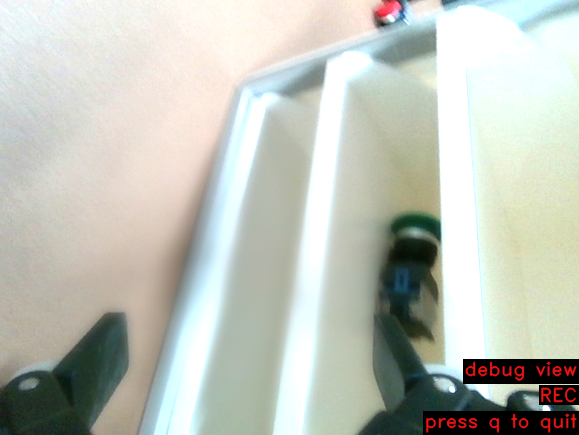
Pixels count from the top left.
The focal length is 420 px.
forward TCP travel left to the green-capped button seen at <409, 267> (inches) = 4.1
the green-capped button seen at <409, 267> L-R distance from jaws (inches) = 3.8 right
